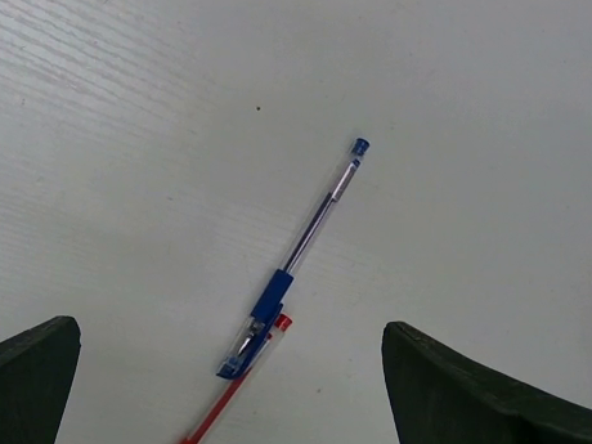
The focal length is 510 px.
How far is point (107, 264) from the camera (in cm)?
24.3
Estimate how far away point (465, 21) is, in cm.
28.6
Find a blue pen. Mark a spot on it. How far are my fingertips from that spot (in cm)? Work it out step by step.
Where the fingertips would meet: pixel (227, 328), depth ≈ 14.9 cm
Blue pen: pixel (267, 309), depth ≈ 26.5 cm
Forward = object depth − fingertip depth = 26.5 − 14.9 = 11.6 cm
Right of the fingertips ≈ 1.6 cm
Down from the fingertips ≈ 0.3 cm
Straight-line distance = √(forward² + right² + down²) = √(11.6² + 1.6² + 0.3²) = 11.7 cm
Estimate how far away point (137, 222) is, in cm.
24.4
